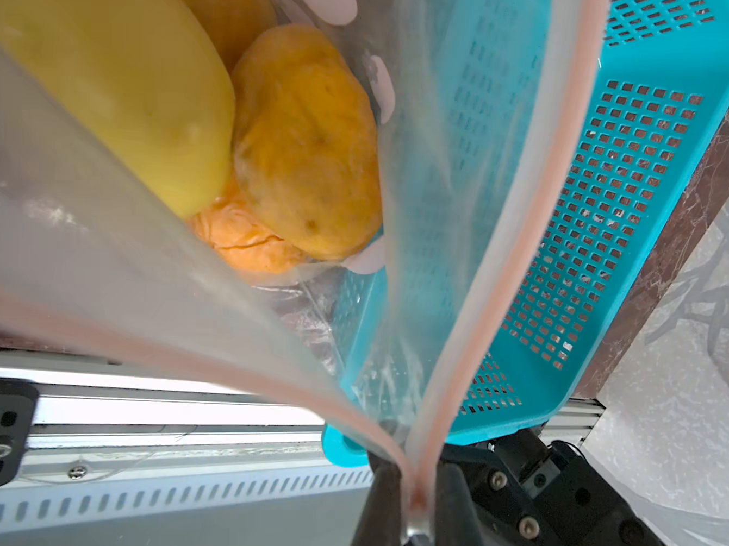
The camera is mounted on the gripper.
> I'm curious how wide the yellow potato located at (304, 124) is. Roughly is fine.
approximately 6 cm
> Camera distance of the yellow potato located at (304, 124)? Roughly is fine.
approximately 14 cm
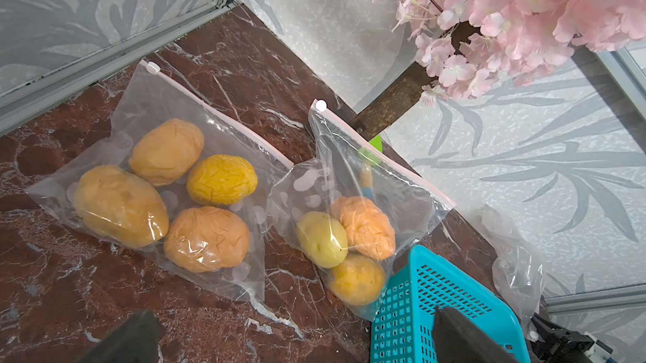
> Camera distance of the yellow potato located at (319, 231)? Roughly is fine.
approximately 35 cm
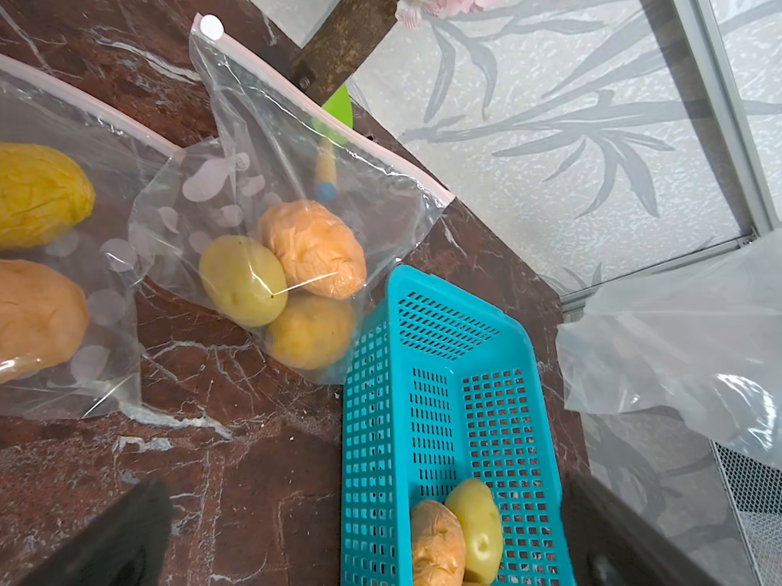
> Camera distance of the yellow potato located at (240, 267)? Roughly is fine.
approximately 28 cm
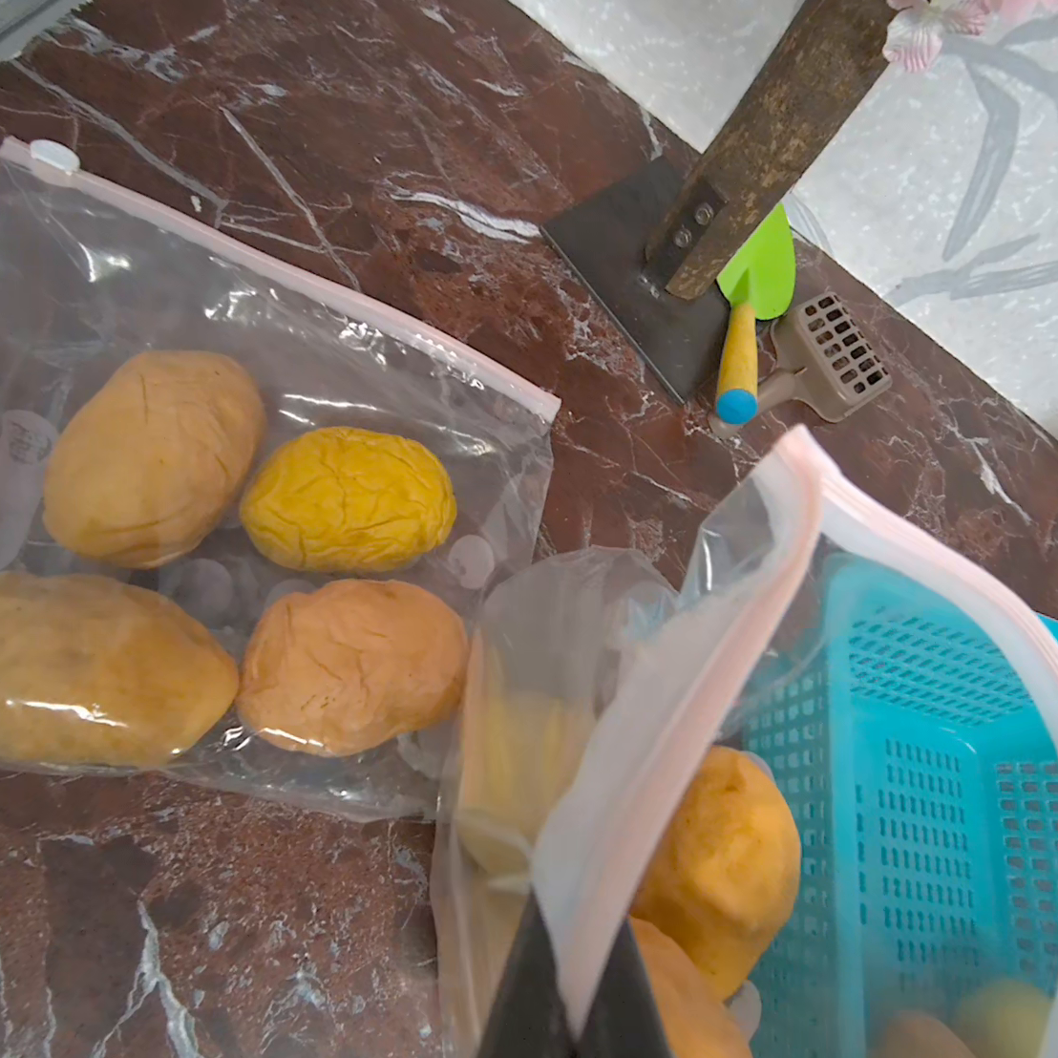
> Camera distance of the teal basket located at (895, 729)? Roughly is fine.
approximately 42 cm
